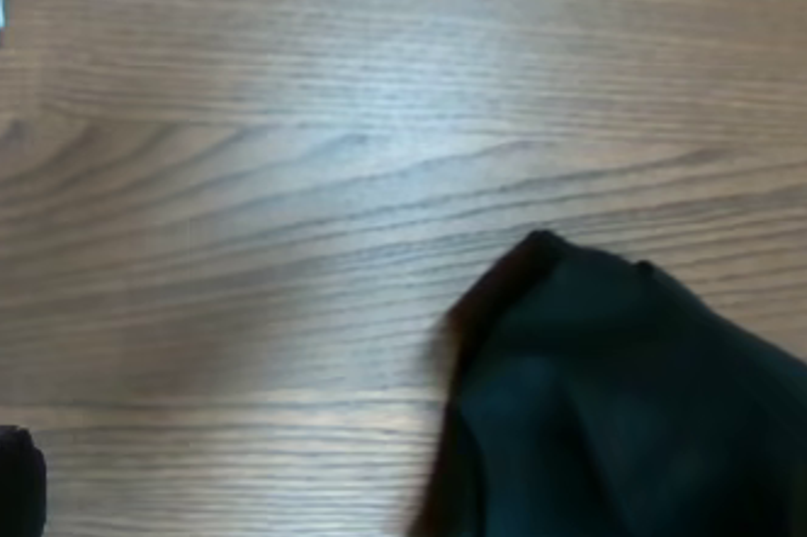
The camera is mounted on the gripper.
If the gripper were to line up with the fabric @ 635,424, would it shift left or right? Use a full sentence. From the hand's current position, the fabric @ 635,424 is to the right.
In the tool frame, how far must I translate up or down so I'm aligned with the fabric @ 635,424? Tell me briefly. Move the gripper 0.167 metres down.
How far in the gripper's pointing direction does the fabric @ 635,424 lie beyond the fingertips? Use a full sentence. The forward distance from the fingertips along the gripper's axis to the fabric @ 635,424 is 0.192 metres.
